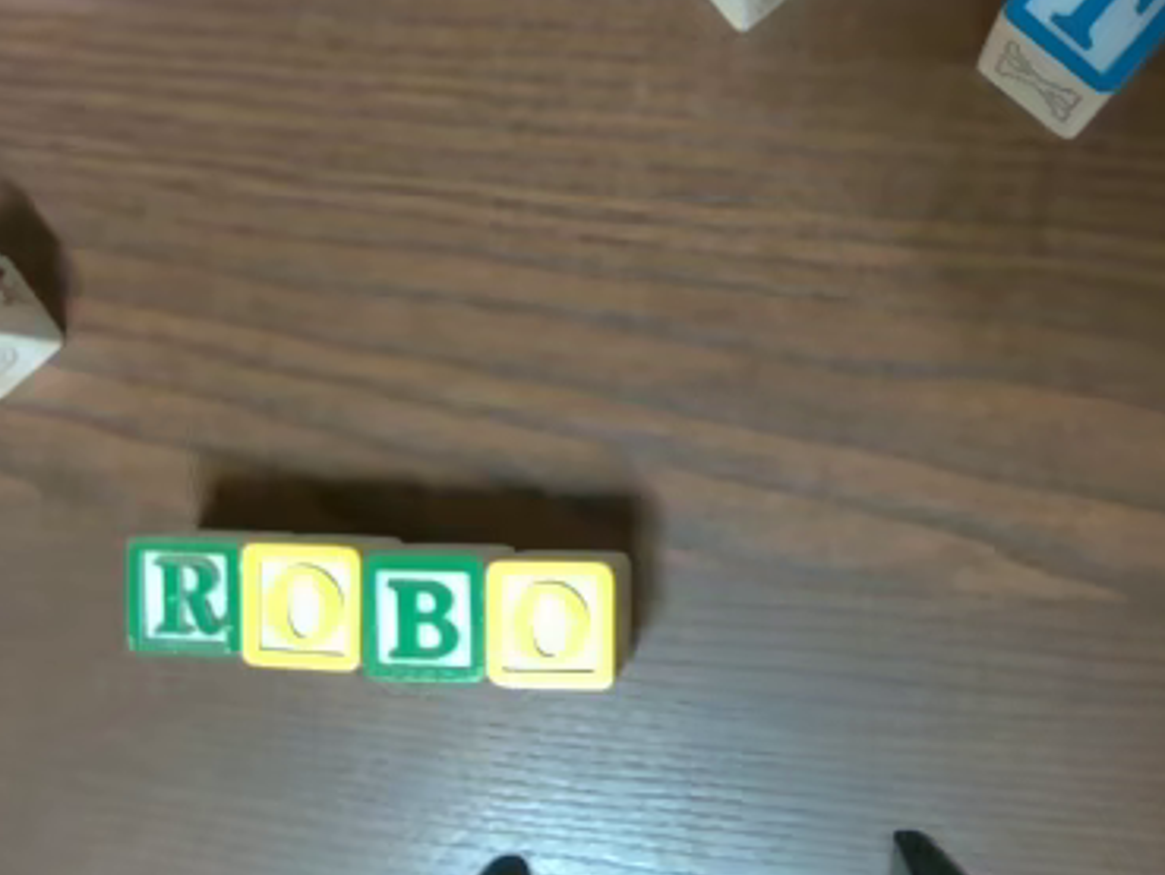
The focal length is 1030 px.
Input: How wide does the hand have to open to take the yellow cube near <554, 595>?
Output: 3.1 centimetres.
